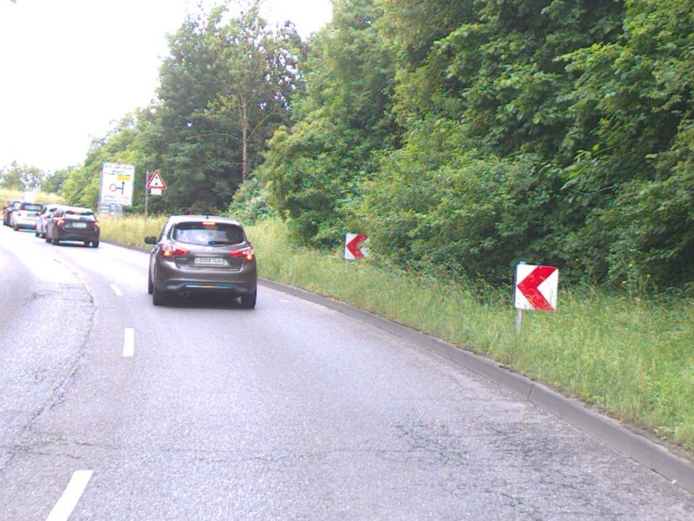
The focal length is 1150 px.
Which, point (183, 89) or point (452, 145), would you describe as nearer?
point (452, 145)

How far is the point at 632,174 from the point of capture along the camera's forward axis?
1604 centimetres

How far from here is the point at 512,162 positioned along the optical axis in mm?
19501

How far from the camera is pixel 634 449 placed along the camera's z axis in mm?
7941

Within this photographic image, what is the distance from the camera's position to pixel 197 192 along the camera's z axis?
74227 millimetres

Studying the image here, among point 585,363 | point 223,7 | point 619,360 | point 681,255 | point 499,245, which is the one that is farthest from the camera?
point 223,7

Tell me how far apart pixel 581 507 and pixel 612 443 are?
201 centimetres

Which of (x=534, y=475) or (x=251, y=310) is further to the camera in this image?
(x=251, y=310)

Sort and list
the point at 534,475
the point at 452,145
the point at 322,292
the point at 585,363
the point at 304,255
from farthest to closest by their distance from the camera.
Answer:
the point at 304,255
the point at 322,292
the point at 452,145
the point at 585,363
the point at 534,475

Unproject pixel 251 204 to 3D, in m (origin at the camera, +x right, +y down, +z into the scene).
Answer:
(-4.51, -2.55, 54.80)

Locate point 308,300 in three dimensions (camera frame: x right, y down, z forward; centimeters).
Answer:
(-77, 76, 2313)

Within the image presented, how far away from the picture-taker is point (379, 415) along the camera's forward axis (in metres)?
9.52

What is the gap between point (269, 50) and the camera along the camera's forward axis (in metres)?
65.2

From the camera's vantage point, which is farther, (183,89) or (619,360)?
(183,89)

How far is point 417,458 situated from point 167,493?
186 cm

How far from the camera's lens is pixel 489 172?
18.0m

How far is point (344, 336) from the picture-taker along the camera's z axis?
1603cm

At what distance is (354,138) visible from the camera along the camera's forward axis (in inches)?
1309

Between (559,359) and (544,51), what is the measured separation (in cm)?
835

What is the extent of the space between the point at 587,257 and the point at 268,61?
54.1 m

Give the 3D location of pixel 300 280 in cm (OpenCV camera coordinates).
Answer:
(-99, 40, 2492)

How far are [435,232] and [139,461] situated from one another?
11.9 meters

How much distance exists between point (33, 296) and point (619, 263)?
10659mm
